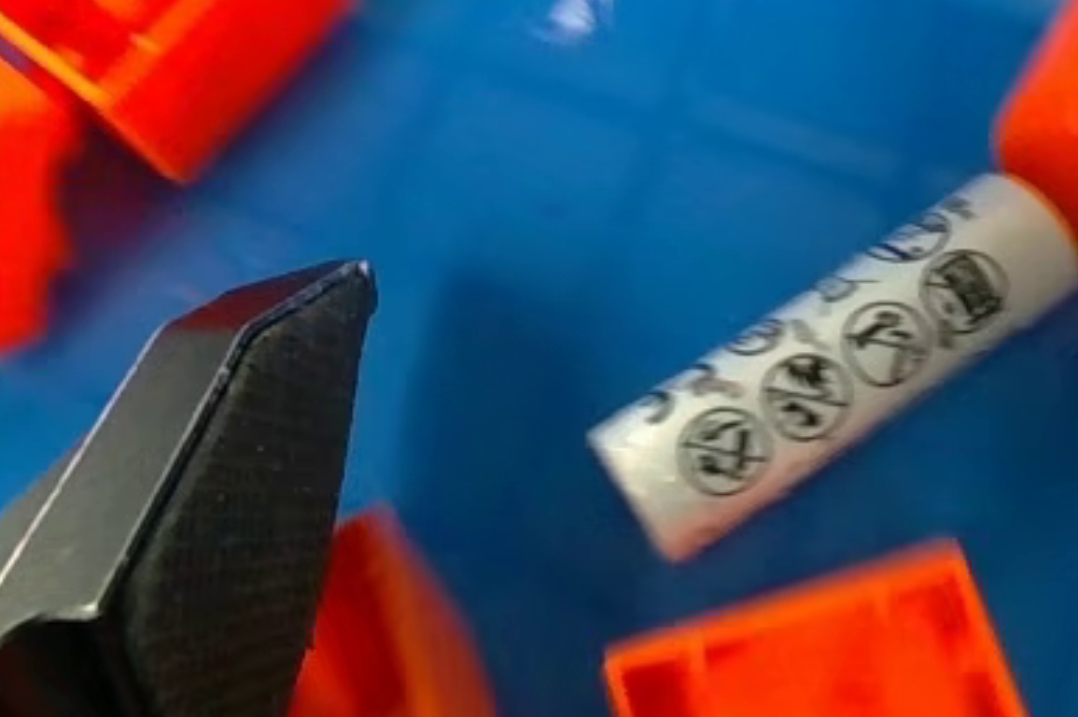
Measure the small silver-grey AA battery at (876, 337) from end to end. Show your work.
True span ≈ 4.8 cm
Edge pixels: (630, 500), (1060, 217)
Span in pixels = √((1060 - 630)² + (500 - 217)²) = 515 px
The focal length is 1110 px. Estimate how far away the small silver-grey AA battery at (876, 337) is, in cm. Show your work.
Distance = focal length · true span / span in pixels = 1110 · 4.8 / 515 = 10.3 cm
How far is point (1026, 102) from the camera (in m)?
0.10
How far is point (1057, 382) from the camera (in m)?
0.11
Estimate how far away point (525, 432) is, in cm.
11.3
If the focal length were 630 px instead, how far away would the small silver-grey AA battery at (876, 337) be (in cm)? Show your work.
Distance = focal length · true span / span in pixels = 630 · 4.8 / 515 = 5.9 cm
